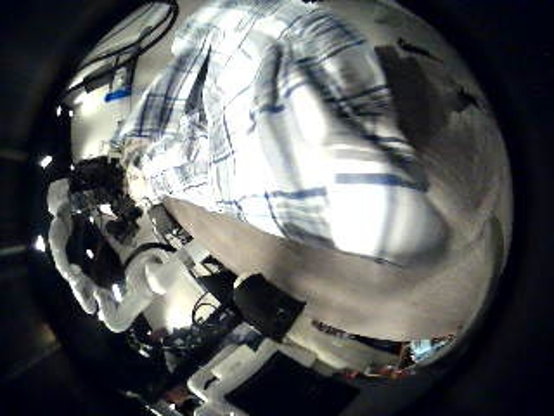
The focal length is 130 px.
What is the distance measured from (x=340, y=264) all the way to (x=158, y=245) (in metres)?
0.712

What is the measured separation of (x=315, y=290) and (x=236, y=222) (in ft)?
0.536

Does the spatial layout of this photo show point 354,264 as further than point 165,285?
No

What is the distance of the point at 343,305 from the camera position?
0.523ft

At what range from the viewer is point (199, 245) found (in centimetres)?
48.6

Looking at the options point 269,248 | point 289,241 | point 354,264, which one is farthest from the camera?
point 269,248

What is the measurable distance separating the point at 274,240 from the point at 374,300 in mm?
170

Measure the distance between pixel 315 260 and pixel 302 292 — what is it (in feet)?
0.320

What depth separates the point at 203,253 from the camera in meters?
0.483

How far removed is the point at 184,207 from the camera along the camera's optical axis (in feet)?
1.030

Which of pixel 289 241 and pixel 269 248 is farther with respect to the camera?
pixel 269 248

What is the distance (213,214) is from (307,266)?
179 mm

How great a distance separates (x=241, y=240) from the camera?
0.705 ft

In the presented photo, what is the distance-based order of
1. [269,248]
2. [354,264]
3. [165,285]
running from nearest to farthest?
[354,264] < [269,248] < [165,285]

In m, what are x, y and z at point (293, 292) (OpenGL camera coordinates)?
(0.038, -0.161, -0.212)

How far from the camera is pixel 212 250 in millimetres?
340

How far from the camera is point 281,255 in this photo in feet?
0.579

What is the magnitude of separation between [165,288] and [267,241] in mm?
459

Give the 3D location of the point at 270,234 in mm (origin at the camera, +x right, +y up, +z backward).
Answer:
(-2, -39, -167)

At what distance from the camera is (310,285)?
0.572 feet

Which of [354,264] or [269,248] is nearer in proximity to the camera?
[354,264]

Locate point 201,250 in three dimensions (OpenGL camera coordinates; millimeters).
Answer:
(-292, -188, -481)

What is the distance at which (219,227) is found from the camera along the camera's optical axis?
24.2 centimetres
